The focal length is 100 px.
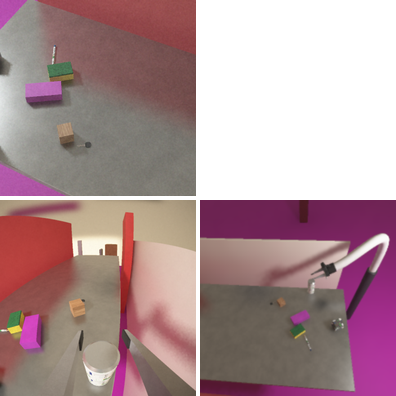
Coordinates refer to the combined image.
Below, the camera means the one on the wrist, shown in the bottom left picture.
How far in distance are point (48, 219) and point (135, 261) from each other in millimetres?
1210

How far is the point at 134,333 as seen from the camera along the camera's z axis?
96.9 centimetres

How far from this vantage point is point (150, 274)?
66.7cm

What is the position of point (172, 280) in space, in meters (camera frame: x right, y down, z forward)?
(0.321, -0.071, 0.353)

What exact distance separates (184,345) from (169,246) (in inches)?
16.44

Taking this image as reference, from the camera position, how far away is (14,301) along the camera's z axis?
46.3cm

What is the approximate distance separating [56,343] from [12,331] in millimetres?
191

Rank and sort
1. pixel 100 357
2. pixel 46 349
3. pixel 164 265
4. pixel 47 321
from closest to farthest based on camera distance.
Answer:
1. pixel 100 357
2. pixel 46 349
3. pixel 47 321
4. pixel 164 265

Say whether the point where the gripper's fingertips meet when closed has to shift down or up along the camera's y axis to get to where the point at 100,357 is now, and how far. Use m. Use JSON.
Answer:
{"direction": "down", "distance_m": 0.043}

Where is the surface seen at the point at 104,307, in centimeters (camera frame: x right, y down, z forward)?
(2.7, 4.1, 43.1)

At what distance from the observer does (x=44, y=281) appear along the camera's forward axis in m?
0.683

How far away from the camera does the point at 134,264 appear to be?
4.288ft

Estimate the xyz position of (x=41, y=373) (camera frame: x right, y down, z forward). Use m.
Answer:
(-0.143, 0.198, 0.185)

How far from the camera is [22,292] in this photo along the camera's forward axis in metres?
0.553

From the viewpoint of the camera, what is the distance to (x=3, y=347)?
21.8 cm

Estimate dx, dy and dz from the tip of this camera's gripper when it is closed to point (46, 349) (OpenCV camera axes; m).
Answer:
(-0.157, 0.118, 0.150)

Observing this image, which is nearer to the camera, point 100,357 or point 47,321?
point 100,357

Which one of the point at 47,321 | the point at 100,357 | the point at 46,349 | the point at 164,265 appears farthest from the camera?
the point at 164,265

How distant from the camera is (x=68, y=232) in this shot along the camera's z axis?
1376 millimetres

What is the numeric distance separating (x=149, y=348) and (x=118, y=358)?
20.51 inches

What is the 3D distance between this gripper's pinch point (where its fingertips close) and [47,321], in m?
0.325

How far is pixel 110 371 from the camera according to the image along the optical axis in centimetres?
10.9

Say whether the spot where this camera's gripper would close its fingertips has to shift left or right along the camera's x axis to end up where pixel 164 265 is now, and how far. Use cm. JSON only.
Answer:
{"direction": "right", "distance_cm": 33.8}

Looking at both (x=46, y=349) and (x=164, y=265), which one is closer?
(x=46, y=349)

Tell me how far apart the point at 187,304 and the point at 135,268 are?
3.494 ft

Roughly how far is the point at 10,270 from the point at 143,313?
1106 millimetres
